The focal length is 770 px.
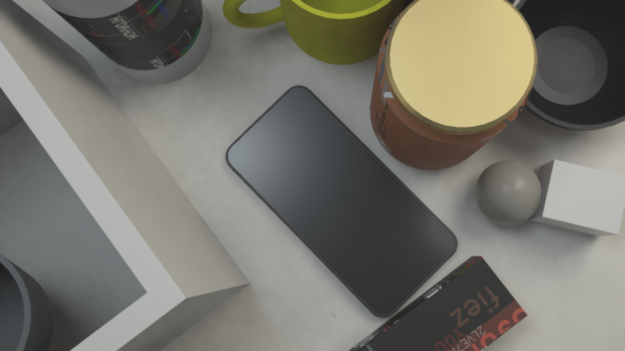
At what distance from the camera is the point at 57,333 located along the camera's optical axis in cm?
52.9

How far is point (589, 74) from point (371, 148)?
0.158 meters

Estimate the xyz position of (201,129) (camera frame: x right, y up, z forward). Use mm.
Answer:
(-78, 32, 544)

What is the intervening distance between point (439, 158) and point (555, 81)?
0.125 metres

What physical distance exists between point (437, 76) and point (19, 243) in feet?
1.045

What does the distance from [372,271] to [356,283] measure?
0.54 inches

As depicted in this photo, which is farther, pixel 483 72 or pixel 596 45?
pixel 596 45

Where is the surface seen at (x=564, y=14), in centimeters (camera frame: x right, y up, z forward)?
(17.4, 11.1, 53.3)

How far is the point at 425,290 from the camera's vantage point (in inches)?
20.71

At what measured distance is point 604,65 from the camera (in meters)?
0.534

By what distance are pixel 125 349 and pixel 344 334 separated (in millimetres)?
218

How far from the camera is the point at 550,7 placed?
0.527 metres

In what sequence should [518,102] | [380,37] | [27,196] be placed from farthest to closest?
[27,196]
[380,37]
[518,102]

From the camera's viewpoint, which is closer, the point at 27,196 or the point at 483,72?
the point at 483,72

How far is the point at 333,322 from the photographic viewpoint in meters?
0.526

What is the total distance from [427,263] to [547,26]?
0.604 ft

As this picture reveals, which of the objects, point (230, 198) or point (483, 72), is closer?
point (483, 72)

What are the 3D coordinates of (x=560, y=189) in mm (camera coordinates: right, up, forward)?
(158, -9, 493)

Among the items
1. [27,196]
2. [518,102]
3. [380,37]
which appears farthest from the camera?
[27,196]

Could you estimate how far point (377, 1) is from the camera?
0.545 meters

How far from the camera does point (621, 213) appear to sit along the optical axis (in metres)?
0.490

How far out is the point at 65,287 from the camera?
1.747 feet

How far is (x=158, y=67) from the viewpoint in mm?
506
